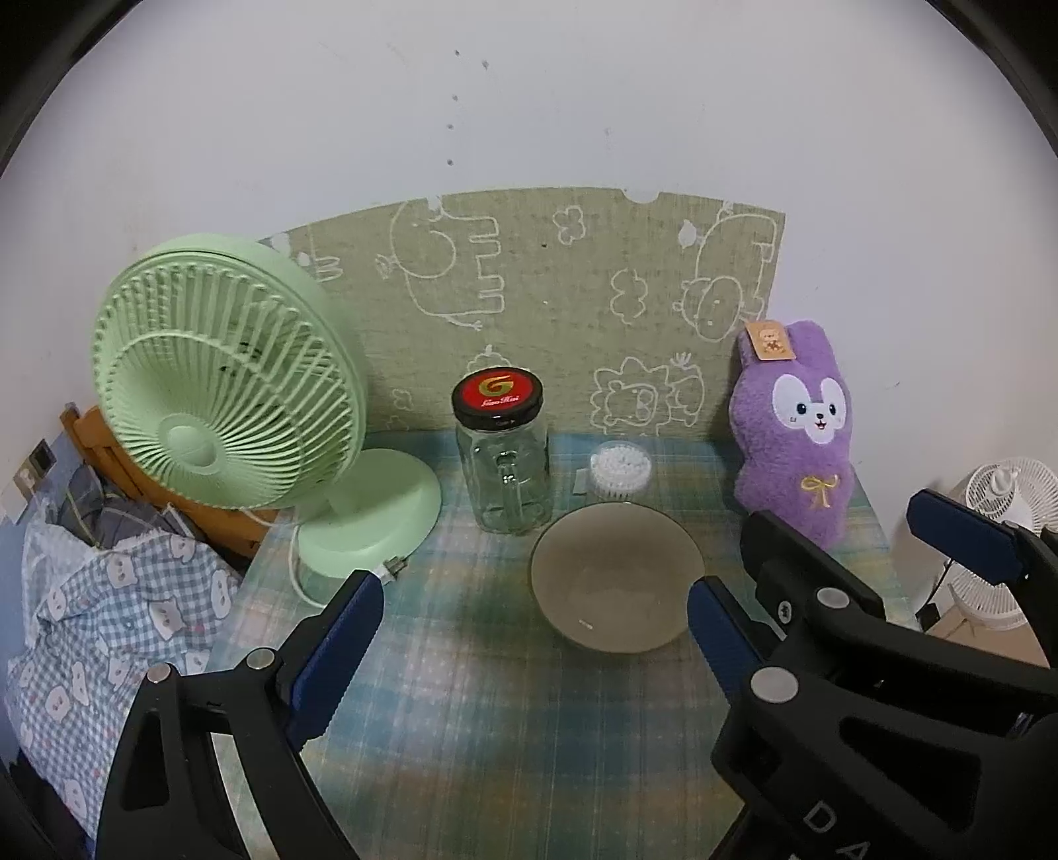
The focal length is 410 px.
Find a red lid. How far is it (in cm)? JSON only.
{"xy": [498, 396], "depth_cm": 30.7}
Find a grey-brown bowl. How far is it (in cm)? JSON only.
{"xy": [617, 577], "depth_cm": 30.7}
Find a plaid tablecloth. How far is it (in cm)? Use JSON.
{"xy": [463, 695], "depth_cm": 27.1}
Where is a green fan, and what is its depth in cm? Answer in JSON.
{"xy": [232, 391], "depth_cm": 16.4}
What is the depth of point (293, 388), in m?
0.18
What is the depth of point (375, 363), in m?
0.43
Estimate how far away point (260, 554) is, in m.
0.37
